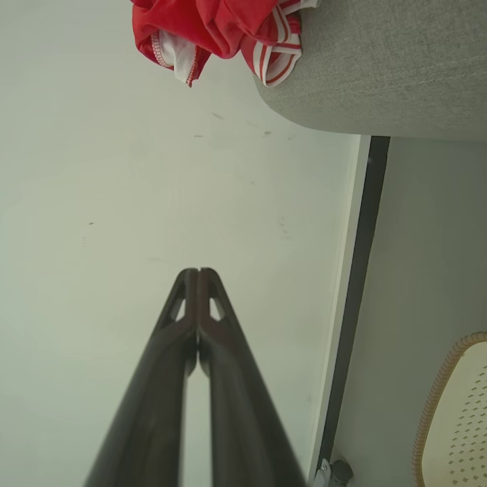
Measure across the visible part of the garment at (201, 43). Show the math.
Actual size ≈ 13.7 cm
Endpoints: (136, 43), (299, 43)
Size in the image = 299 - 136 = 163 px
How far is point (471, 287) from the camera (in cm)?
50.2
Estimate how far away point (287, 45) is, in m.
0.267
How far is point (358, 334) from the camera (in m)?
0.799
